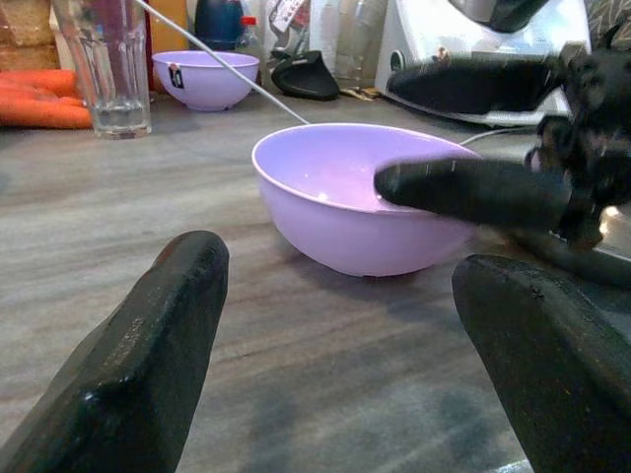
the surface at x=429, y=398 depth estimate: 16.1 centimetres
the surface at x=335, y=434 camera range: 14.5 centimetres
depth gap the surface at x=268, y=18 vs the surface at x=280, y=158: 37.2 centimetres
